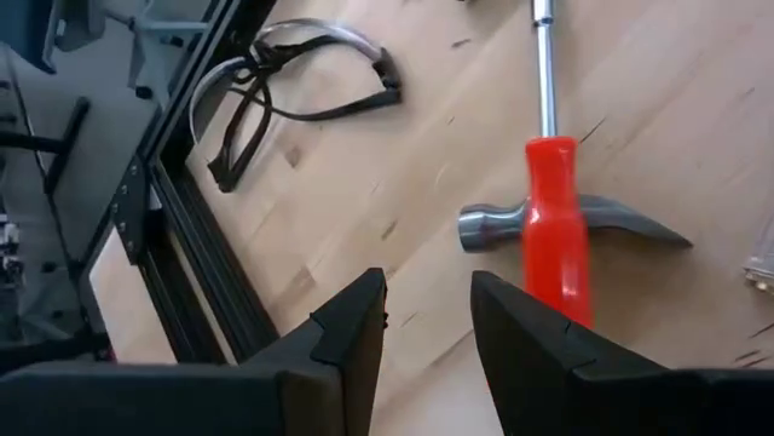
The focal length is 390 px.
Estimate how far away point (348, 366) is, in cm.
6.4
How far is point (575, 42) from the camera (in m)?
0.153
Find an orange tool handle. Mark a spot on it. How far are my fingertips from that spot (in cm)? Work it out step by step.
Where the fingertips would meet: at (426, 290), depth ≈ 11.0 cm
Orange tool handle: at (554, 223), depth ≈ 12.4 cm
Forward = object depth − fingertip depth = 12.4 − 11.0 = 1.4 cm
Right of the fingertips ≈ 4.2 cm
Down from the fingertips ≈ -1.9 cm
Distance = √(forward² + right² + down²) = √(1.4² + 4.2² + (-1.9)²) = 4.8 cm
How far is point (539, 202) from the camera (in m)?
0.129
